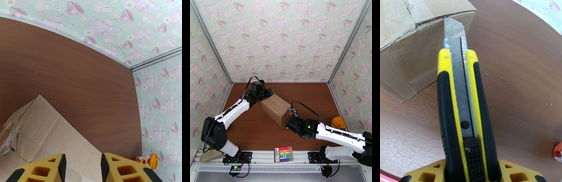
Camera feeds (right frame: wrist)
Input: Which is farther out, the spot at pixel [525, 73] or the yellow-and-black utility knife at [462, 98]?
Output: the spot at pixel [525, 73]
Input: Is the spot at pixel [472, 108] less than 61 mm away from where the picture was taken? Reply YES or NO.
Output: NO
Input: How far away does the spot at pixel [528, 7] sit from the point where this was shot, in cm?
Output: approximately 43.2 cm
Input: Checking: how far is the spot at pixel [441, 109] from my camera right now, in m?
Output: approximately 0.071 m
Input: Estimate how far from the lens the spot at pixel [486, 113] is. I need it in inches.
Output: approximately 3.1 in
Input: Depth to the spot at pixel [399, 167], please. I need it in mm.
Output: approximately 182 mm
